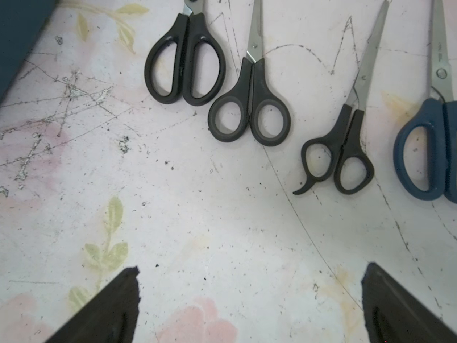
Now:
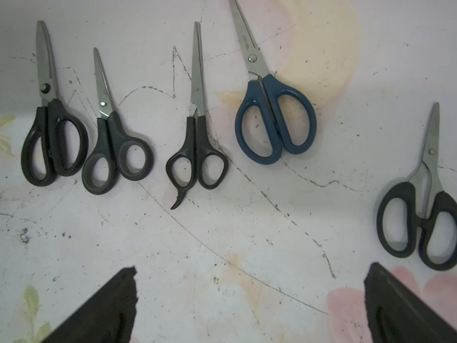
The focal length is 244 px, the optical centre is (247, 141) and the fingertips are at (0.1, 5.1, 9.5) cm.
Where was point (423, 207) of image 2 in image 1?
out of view
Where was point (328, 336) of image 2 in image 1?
out of view
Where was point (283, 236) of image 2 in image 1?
[404, 278]
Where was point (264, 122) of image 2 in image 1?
[429, 151]
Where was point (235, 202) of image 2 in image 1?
[363, 218]
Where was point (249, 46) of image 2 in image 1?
[442, 58]
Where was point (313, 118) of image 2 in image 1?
out of view
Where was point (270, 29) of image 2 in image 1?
out of view
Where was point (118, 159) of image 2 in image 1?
[253, 113]
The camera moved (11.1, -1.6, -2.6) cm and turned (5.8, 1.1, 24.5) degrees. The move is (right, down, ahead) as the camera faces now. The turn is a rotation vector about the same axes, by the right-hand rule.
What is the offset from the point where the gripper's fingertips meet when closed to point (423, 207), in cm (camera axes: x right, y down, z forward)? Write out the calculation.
Same point in image 1: out of view, so can't triangulate
Depth by eye ≈ 18.5 cm
Right of the camera ≈ 13.4 cm
Down from the camera ≈ 4.7 cm
From the fingertips = (right, down, depth) − fingertips = (13.4, 4.7, 18.5) − (0.1, 5.1, 9.5) = (13.3, -0.4, 9.0) cm
Between the fingers? no
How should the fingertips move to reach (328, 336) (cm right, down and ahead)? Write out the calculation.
Same point in image 1: out of view, so can't triangulate
Depth by eye ≈ 17.8 cm
Right of the camera ≈ 5.9 cm
Down from the camera ≈ 13.3 cm
From the fingertips = (right, down, depth) − fingertips = (5.9, 13.3, 17.8) − (0.1, 5.1, 9.5) = (5.8, 8.2, 8.3) cm
Between the fingers? no
